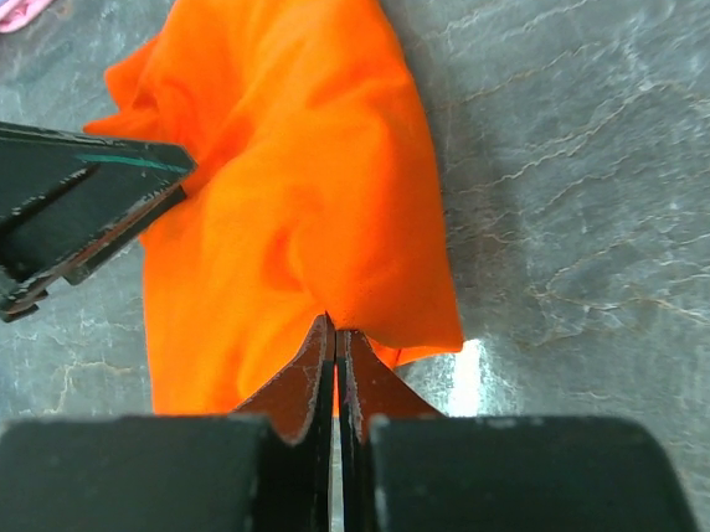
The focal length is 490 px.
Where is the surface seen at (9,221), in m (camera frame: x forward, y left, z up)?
(0.161, 0.118, 0.015)

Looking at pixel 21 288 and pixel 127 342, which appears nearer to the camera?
pixel 21 288

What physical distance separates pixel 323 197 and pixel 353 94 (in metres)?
0.039

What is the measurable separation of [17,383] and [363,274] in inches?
14.76

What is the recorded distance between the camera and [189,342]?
0.703 feet

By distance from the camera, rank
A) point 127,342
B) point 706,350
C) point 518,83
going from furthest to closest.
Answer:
point 127,342 > point 518,83 > point 706,350

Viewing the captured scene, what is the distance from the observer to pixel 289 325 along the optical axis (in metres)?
0.182

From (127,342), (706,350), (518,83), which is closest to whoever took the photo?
(706,350)

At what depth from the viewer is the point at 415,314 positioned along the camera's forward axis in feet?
0.534

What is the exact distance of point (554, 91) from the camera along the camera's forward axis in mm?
180

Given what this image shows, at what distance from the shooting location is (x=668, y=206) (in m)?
0.162

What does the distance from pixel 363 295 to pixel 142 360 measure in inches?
8.24

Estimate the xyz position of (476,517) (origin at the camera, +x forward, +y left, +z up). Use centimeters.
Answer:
(3.0, -0.8, -1.6)

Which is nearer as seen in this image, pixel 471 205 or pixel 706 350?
pixel 706 350

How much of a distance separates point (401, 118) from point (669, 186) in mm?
92

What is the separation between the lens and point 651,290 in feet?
0.541

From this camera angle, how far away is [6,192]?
6.43 inches

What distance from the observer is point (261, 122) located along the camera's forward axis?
0.693 feet

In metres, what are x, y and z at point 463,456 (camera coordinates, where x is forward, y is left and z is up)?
(0.033, -0.007, -0.013)

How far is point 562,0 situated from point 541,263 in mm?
97

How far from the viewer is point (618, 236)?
169 mm

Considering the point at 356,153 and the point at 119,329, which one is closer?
the point at 356,153

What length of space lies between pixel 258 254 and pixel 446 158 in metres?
0.086
